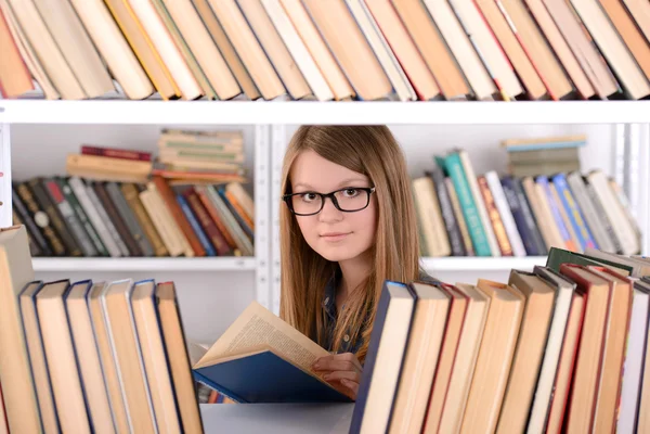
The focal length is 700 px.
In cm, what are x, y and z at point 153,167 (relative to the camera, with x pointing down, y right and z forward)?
(-18, -61, 248)

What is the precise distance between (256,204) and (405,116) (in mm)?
1708

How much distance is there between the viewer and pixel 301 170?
4.35 feet

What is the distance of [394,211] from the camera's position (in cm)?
134

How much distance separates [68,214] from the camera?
241cm

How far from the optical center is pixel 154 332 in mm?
752

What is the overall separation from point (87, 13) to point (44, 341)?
0.37 meters

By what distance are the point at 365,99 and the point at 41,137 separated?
7.30 feet

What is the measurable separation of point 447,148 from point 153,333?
2195 millimetres

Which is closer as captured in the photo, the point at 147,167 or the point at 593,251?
the point at 593,251

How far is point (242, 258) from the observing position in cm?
247

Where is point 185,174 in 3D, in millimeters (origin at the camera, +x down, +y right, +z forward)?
(-152, -494, 2475)

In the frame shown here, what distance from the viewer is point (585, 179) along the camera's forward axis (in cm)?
249

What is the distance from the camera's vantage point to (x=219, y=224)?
2479mm

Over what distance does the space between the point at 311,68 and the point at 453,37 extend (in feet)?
0.55

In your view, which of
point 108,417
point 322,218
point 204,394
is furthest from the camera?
point 204,394

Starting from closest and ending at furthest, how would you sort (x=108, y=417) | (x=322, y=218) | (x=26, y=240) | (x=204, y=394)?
(x=108, y=417), (x=26, y=240), (x=322, y=218), (x=204, y=394)

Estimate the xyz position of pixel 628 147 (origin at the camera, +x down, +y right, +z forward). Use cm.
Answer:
(-27, 119, 272)

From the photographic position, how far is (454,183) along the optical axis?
2.41 meters

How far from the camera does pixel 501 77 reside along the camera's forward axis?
805 mm

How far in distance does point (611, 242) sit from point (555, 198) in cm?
25

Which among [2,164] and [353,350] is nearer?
[2,164]

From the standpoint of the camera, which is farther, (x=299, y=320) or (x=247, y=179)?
(x=247, y=179)
